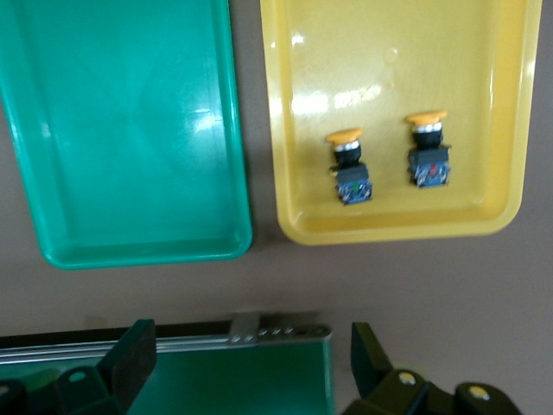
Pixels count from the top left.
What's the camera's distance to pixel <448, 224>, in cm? About 37.6 cm
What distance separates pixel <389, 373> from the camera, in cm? About 11.1 cm
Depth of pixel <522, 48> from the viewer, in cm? About 33.0 cm
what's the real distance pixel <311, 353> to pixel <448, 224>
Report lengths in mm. About 210 mm
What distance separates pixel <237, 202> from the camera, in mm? About 385 mm
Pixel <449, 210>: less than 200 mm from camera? No
